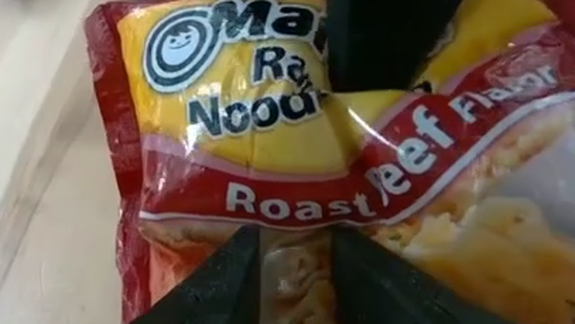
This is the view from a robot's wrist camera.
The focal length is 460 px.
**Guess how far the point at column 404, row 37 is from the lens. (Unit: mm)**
Approx. 89 mm.

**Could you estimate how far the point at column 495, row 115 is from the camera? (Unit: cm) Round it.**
Approx. 9 cm.

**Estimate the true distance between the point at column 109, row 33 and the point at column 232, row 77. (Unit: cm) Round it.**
Approx. 4 cm.

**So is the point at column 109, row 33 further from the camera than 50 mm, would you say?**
Yes.

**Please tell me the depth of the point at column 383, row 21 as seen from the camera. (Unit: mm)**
Approx. 86 mm.

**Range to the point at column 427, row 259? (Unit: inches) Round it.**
Approx. 4 in.

